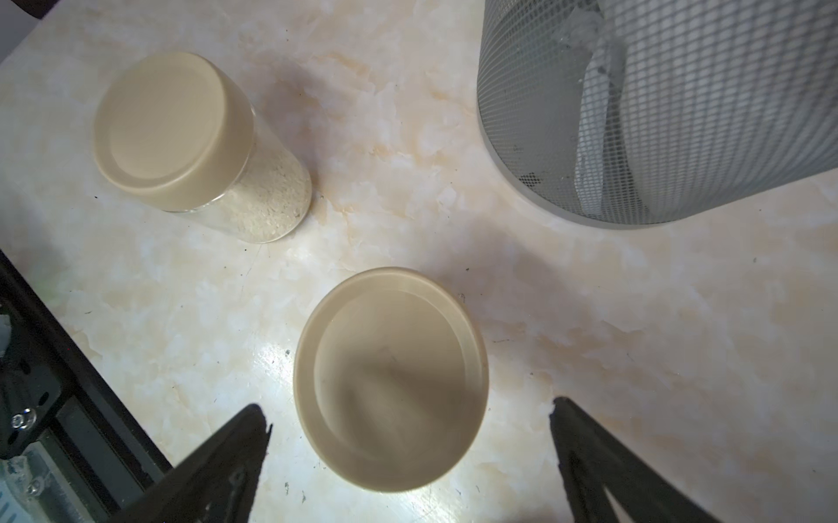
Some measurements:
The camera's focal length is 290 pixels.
**Question:** Under 40 cm from my fingertips to the beige lid at (x=173, y=126)? Return a boolean.
**Answer:** True

